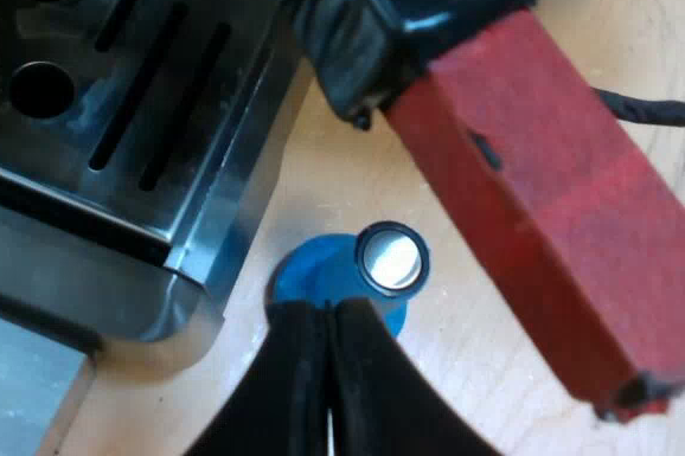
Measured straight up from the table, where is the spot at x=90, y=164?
5.7 centimetres
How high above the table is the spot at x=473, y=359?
0.0 centimetres
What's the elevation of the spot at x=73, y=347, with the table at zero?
4.9 centimetres
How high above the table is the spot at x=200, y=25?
5.6 centimetres
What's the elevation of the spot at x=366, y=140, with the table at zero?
0.0 centimetres
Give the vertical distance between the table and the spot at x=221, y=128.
5.6 centimetres
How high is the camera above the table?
26.7 centimetres
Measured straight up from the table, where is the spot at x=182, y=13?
5.6 centimetres
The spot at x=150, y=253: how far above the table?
5.4 centimetres
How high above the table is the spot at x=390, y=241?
6.8 centimetres
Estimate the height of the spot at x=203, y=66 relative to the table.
5.6 centimetres
